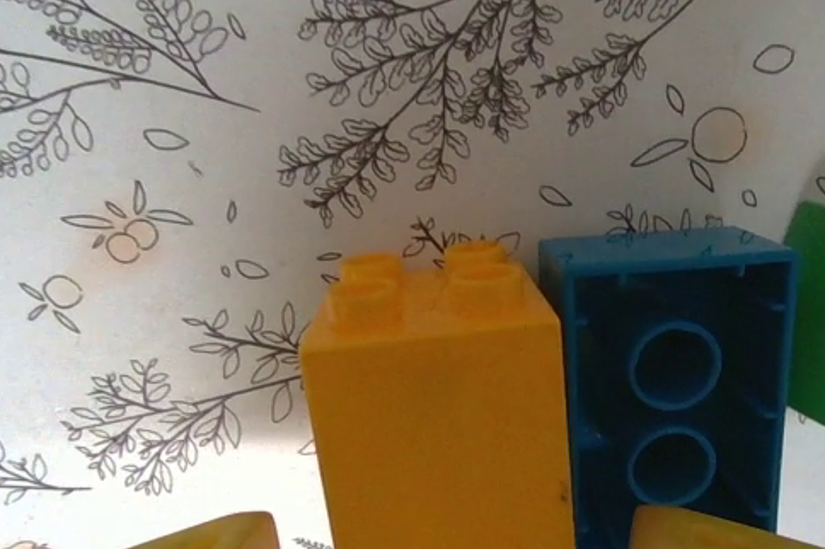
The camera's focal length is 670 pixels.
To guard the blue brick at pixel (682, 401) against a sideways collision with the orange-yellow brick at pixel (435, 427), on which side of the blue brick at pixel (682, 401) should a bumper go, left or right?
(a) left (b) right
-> a
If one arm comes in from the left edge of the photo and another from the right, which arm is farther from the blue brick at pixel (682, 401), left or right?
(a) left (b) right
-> a
